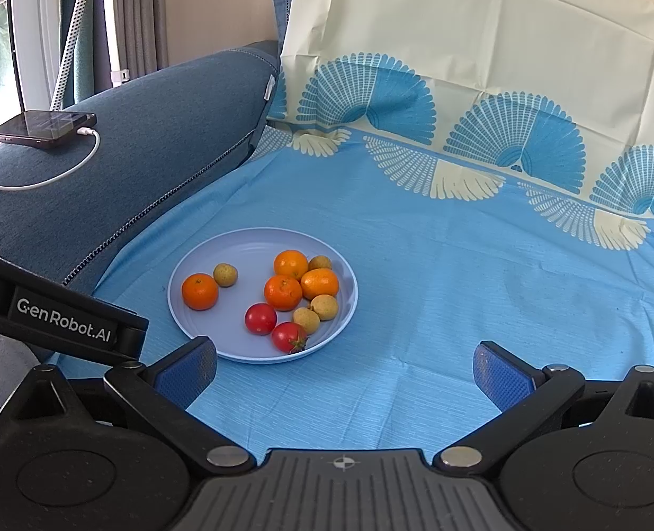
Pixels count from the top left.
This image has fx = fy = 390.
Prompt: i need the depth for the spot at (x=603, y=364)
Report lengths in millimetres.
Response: 343 mm

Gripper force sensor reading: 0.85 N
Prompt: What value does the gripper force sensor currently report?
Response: 0.85 N

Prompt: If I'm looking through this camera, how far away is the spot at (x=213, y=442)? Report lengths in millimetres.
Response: 64 mm

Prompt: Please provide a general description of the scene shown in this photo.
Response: A round plate holding small orange, red and yellowish-brown fruits rests on a blue sheet with a cream section and a shell-like pattern. A dark blue upholstered armrest stands to the left, with a phone and a white cable on it. The black jaws of a gripper are visible along the bottom of the view.

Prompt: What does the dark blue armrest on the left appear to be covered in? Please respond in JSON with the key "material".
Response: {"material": "fabric"}

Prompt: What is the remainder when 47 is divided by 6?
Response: The remainder is 5.

